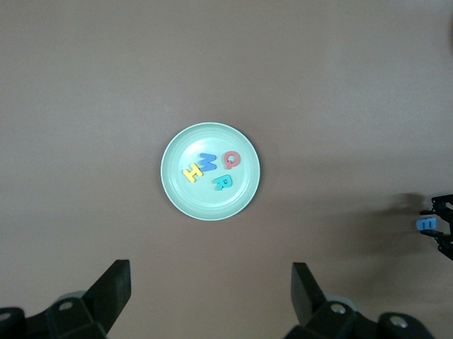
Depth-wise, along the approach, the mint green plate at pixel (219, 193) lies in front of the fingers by 41 cm.
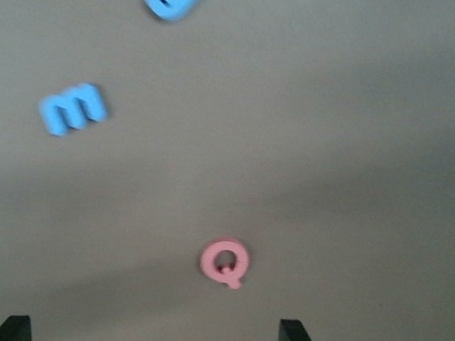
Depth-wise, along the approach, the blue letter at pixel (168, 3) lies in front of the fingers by 10 cm.
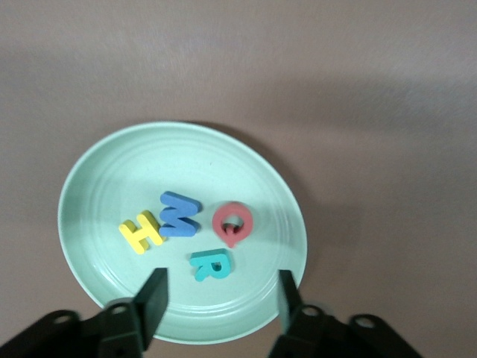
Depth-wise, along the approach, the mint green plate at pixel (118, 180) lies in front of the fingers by 7 cm.
